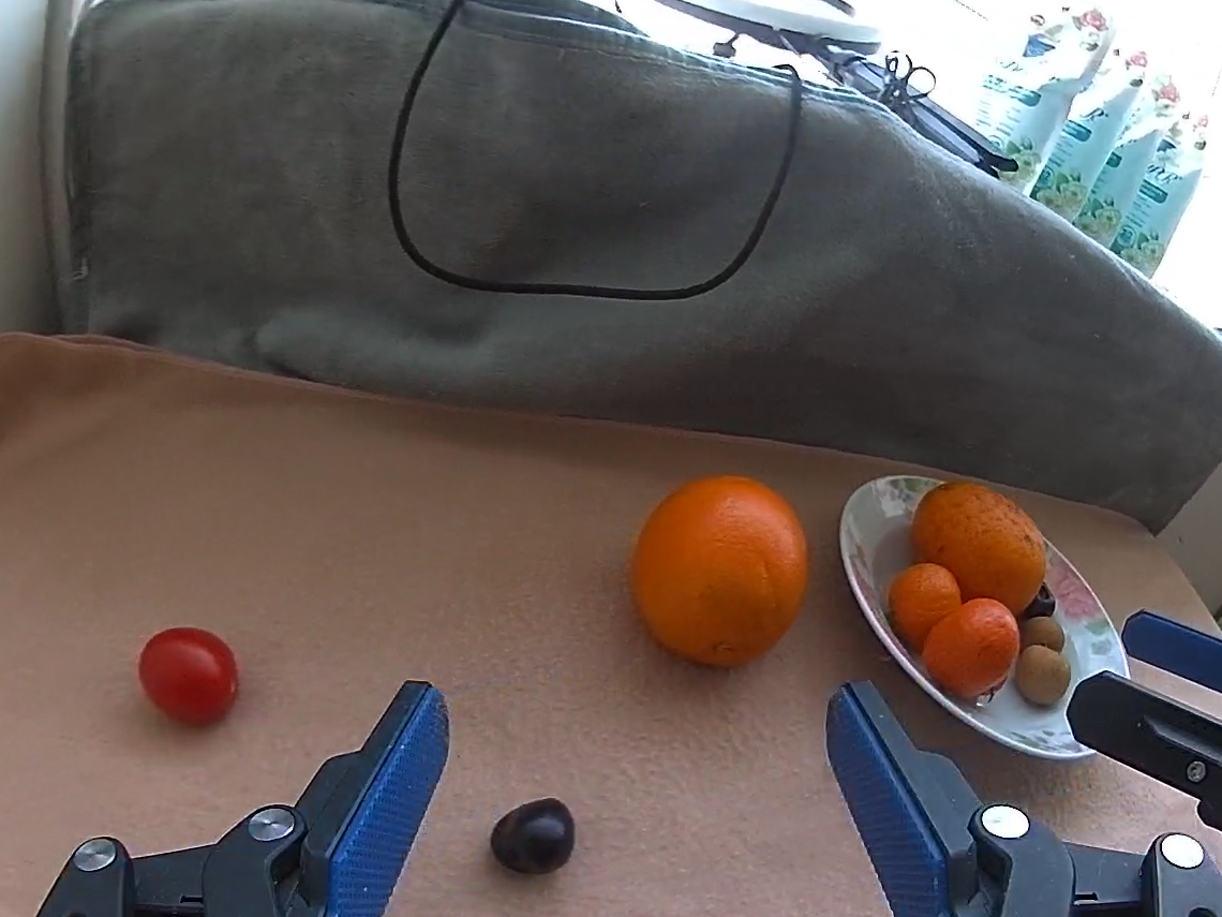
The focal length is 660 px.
Is it a mistake to try to cover the orange at 718,557 with a cloth cut exactly to the outline of the red tomato at 189,674? Answer in JSON. -> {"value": "yes"}
If the red tomato at 189,674 were set centered on the orange at 718,557, would some of the orange at 718,557 still show around it when seen from above? Answer in JSON. -> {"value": "yes"}
To remove the red tomato at 189,674 from the shot by discarding one half, right or left, which half goes? Answer in JSON. -> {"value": "left"}
If the robot exchanged the positions of the orange at 718,557 and the red tomato at 189,674, would the orange at 718,557 appear on the left or right of the red tomato at 189,674? Answer in JSON. -> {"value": "left"}
